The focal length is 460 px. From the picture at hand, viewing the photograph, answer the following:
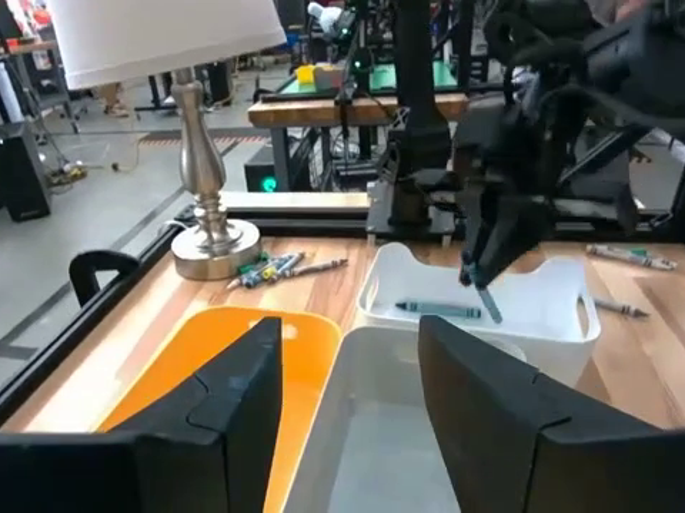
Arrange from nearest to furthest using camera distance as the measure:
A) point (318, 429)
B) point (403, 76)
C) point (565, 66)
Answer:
point (318, 429)
point (565, 66)
point (403, 76)

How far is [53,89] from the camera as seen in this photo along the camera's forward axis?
5.198 m

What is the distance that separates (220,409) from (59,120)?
643.2 cm

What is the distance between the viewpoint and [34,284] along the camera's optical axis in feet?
7.656

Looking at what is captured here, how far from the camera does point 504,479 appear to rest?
0.231 ft

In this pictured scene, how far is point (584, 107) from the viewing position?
1.187 feet

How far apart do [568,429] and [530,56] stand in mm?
385

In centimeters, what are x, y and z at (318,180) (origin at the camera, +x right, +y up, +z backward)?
(-13.9, 43.2, -262.5)

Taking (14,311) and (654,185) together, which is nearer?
(14,311)

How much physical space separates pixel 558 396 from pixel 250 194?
2.822 ft

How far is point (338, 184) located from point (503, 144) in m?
2.373

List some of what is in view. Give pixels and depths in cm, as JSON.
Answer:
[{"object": "lamp", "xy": [210, 244], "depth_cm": 63.1}]

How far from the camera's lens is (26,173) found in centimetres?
303.4

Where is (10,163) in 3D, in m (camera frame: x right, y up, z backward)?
(-2.259, 0.637, -2.981)

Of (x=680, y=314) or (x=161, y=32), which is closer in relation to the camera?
(x=161, y=32)

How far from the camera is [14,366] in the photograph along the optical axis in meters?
1.757

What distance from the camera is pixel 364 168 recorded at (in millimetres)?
2714

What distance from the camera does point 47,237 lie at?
9.383ft
